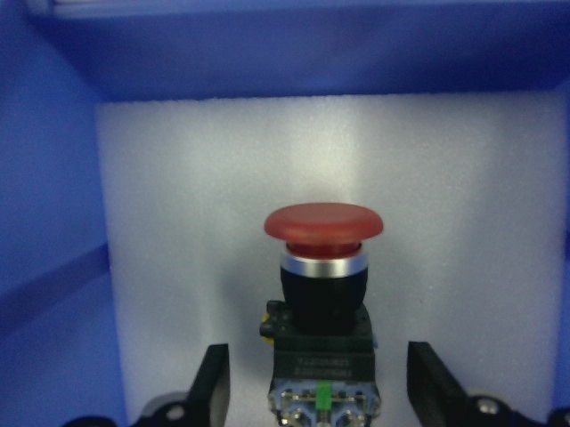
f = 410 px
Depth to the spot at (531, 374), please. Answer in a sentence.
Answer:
It's 16.6cm away.
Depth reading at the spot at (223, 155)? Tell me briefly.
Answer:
Roughly 15.7cm.
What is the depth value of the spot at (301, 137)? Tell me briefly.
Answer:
Somewhere near 15.6cm.
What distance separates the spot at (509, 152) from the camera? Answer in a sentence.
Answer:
It's about 15.5cm away.
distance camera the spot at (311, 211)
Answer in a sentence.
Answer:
It's roughly 14.8cm from the lens.
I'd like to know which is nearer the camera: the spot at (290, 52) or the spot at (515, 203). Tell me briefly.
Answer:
Should be the spot at (290, 52).
